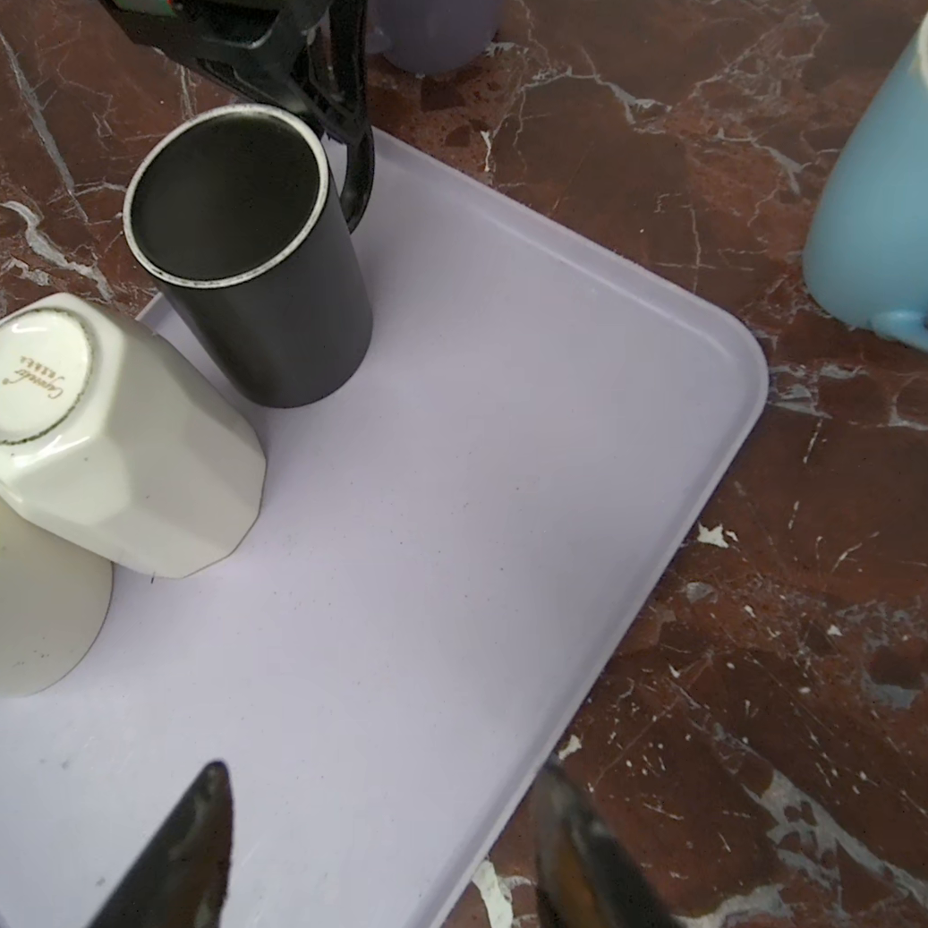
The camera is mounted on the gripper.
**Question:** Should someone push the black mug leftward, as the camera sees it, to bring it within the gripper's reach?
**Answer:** No.

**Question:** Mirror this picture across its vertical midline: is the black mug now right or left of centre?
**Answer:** Right.

